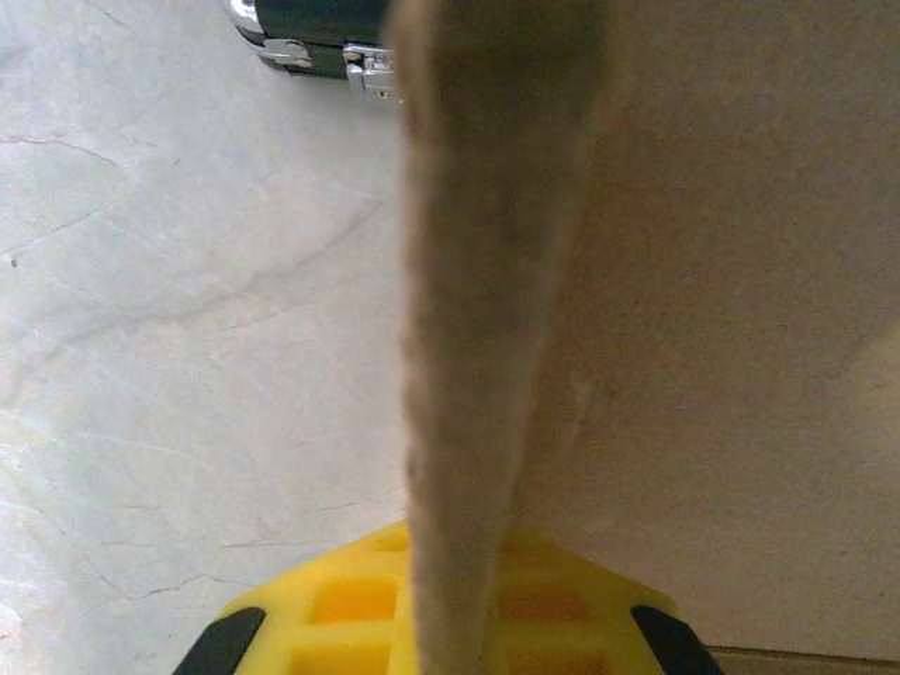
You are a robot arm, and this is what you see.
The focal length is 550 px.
What's the forward offset of the metal latch @ (x=370, y=69) from the fingertips along the tool axis, in inches?
Around 5.5 in to go.

Identify whether the metal latch @ (x=370, y=69) is left or right of the gripper in the image.
Left, I think.

In the gripper frame, how far must I translate up or down so I'm aligned with the metal latch @ (x=370, y=69), in inches?
A correction of 2.9 in up.

